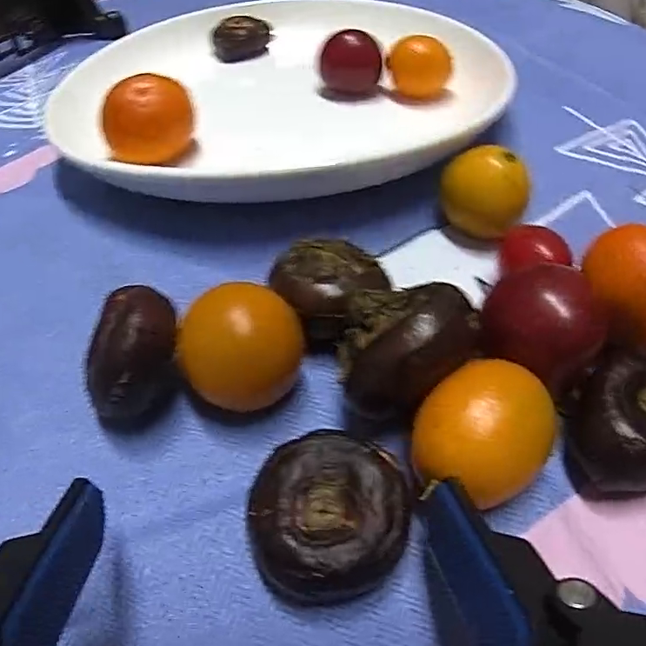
Query: In a mirror-image copy of this picture, where would the dark wrinkled fruit seen at column 328, row 499 be relative to the orange fruit seen at column 488, row 424: right or left?
Result: Right.
Query: Turn this picture upside down. Is the dark wrinkled fruit seen at column 328, row 499 then on the right or left of the orange fruit seen at column 488, row 424?
Result: Right.
